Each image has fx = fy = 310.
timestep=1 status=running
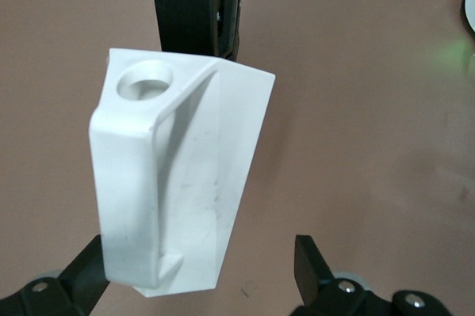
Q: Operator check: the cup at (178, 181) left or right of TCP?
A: Left
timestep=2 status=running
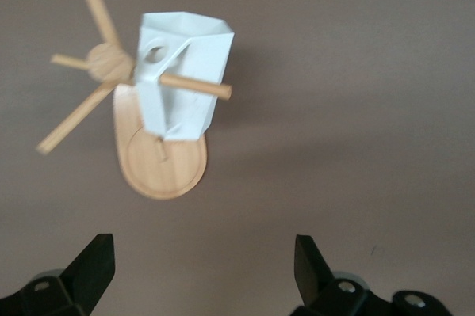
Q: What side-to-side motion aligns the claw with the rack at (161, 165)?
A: 9.0 cm to the left
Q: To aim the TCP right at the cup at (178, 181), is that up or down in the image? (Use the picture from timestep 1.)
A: Up
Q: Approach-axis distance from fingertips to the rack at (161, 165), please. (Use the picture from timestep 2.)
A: 33.0 cm
